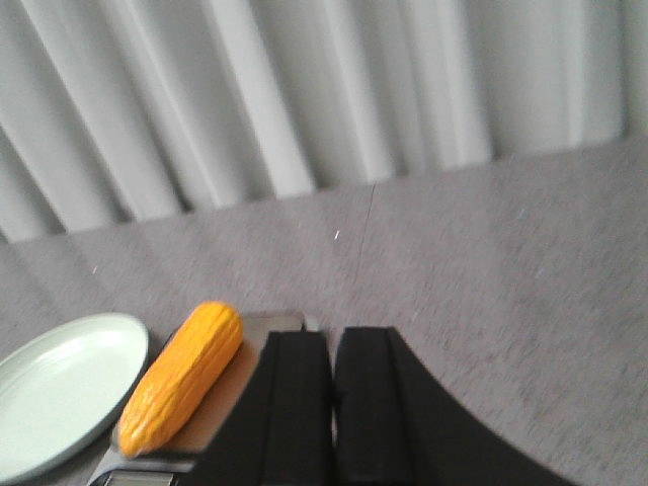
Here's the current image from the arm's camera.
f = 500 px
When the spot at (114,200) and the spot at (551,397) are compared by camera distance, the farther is the spot at (114,200).
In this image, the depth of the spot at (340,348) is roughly 10 cm.
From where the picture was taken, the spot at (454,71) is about 64 cm away.
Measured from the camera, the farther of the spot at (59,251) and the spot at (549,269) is the spot at (59,251).
